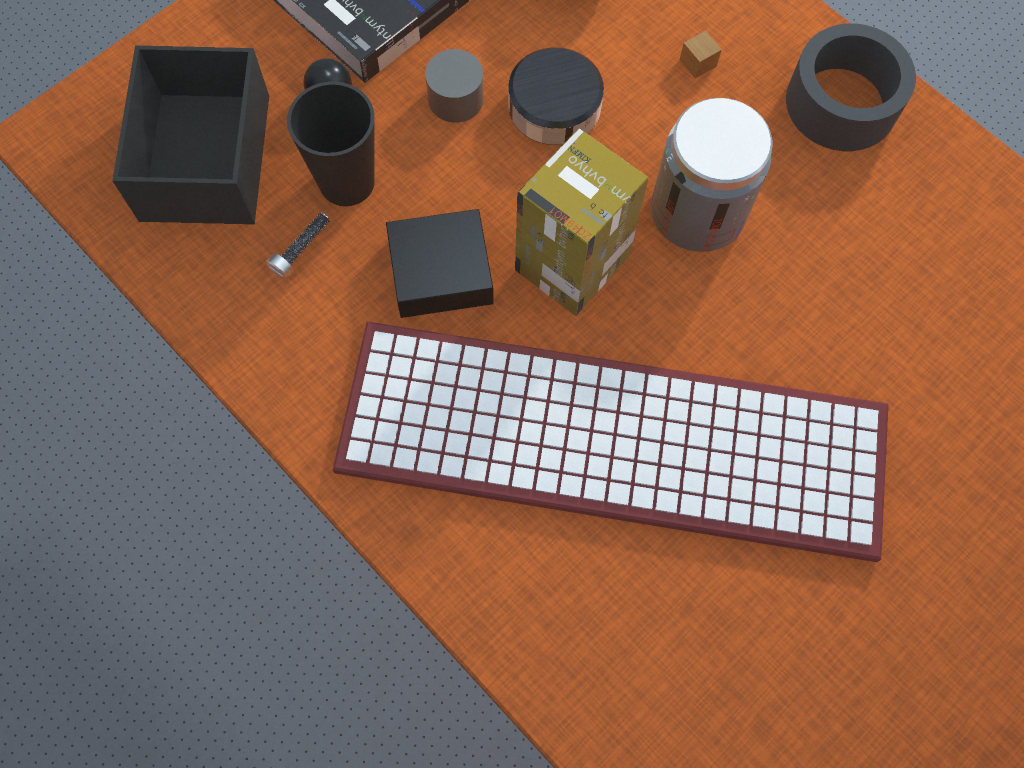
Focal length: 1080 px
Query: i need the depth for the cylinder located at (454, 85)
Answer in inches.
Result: ~37.4 inches
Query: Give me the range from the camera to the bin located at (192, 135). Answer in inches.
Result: ~38.2 inches
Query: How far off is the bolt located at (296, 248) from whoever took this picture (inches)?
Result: ~36.2 inches
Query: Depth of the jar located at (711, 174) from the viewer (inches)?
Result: ~32.8 inches
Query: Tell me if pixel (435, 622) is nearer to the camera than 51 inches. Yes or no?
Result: Yes
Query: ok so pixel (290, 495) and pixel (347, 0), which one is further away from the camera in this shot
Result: Pixel (290, 495)
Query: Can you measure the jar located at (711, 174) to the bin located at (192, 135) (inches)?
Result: ~18.4 inches
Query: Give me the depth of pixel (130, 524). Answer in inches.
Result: ~65.3 inches
